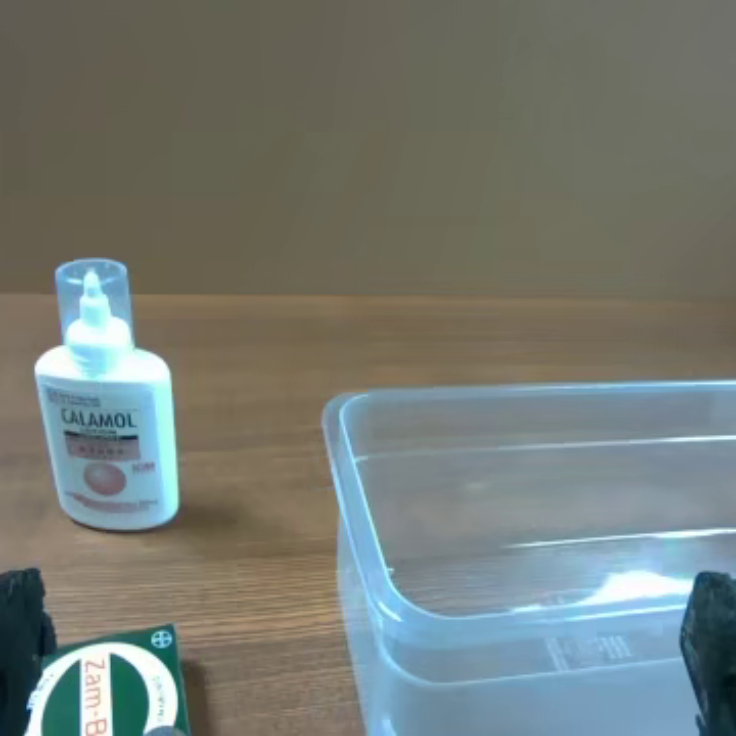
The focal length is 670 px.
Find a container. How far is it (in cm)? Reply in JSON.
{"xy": [546, 501], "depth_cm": 34.8}
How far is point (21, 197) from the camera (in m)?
0.547
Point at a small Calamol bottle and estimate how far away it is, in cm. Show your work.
Location: (103, 379)
Opposite edges: (41, 404), (171, 386)
Apparent size = sqrt((171 - 41)^2 + (404 - 386)^2) = 131 px
True size ≈ 6.0 cm
Distance from the camera = focal length * true size / apparent size = 670 * 6.0 / 131 = 30.7 cm
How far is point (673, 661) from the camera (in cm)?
21.8
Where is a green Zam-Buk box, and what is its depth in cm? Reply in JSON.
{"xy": [111, 694], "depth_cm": 23.6}
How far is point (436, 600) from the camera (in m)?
0.322
